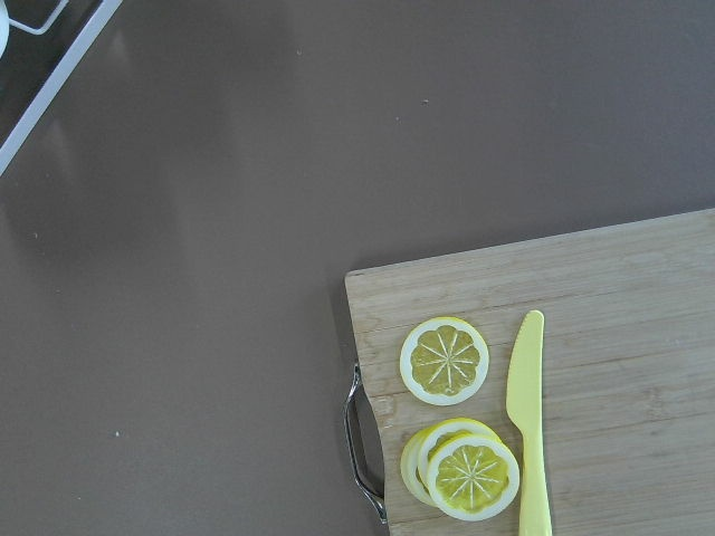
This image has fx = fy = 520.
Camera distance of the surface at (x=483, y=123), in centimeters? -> 34.8 cm or so.
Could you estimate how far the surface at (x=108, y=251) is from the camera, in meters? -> It's about 0.366 m away.
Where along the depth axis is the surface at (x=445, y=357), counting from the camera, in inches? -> That's 13.4 in.
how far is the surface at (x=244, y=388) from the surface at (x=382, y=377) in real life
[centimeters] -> Close to 10.0 cm.
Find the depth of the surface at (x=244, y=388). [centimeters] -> About 36.8 cm from the camera.
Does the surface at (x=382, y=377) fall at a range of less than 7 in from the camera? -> no
